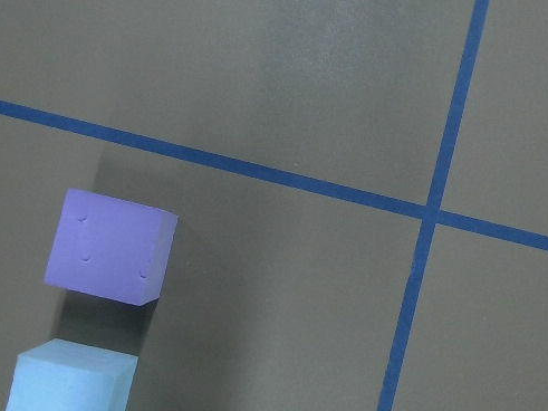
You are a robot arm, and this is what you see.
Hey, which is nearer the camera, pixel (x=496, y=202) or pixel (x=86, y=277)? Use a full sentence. Comparing how far pixel (x=496, y=202) and pixel (x=86, y=277) are from the camera, the nearer is pixel (x=86, y=277).
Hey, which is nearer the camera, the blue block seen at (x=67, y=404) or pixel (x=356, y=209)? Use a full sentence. Comparing how far the blue block seen at (x=67, y=404) and pixel (x=356, y=209) are from the camera, the nearer is the blue block seen at (x=67, y=404).
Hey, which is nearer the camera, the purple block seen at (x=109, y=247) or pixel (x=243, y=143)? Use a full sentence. Comparing how far the purple block seen at (x=109, y=247) and pixel (x=243, y=143) are from the camera, the nearer is the purple block seen at (x=109, y=247).
